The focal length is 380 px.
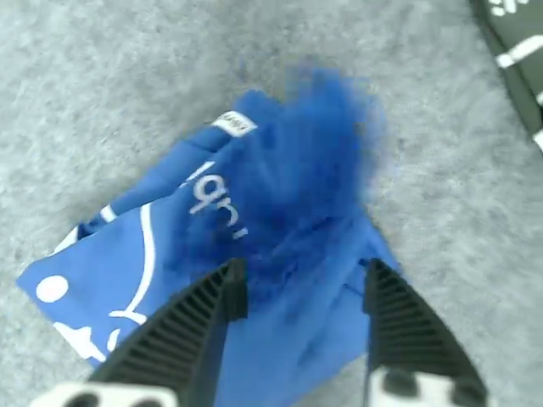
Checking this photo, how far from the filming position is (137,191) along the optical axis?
189mm

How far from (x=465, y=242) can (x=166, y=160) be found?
153 mm

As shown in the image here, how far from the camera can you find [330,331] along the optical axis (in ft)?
0.601

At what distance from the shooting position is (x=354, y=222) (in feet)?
0.614

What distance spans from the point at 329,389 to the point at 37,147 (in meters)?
0.197

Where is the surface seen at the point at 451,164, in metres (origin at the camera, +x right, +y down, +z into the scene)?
(0.089, -0.020, 0.189)

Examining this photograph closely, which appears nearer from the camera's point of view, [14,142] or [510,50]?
[510,50]

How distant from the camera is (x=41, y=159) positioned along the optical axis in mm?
201

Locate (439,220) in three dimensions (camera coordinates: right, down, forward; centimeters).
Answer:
(8.4, 0.8, 19.1)

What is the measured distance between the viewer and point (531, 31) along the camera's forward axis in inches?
6.52

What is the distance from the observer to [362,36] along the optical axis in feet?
0.617

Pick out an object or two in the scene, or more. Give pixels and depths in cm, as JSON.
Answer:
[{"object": "blue shirt", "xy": [170, 246], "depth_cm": 16.6}]

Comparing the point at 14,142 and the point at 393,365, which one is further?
the point at 14,142

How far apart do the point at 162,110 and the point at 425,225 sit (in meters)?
0.145

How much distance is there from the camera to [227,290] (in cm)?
11.7

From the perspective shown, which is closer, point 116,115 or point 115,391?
point 115,391

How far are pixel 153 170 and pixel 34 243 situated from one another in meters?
0.078

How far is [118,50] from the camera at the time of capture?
196mm
